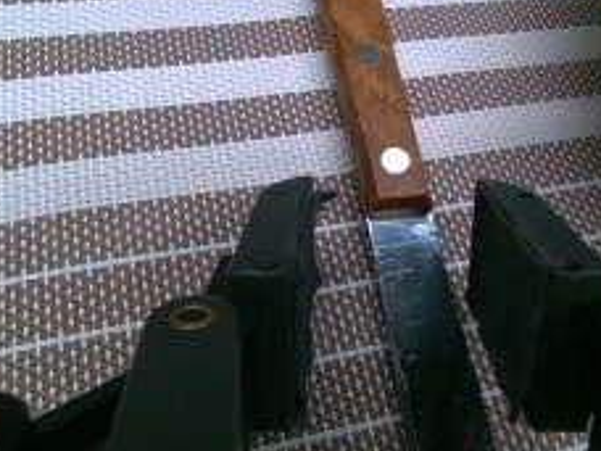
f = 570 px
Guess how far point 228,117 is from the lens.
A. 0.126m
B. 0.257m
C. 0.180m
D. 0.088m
A. 0.126m
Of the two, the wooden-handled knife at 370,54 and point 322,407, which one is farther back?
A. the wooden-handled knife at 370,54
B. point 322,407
A. the wooden-handled knife at 370,54
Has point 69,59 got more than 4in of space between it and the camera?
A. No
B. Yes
B. Yes
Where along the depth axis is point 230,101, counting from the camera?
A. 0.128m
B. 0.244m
A. 0.128m
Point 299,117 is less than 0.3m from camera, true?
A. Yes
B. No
A. Yes
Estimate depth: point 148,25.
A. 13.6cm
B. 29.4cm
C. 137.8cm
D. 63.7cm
A. 13.6cm
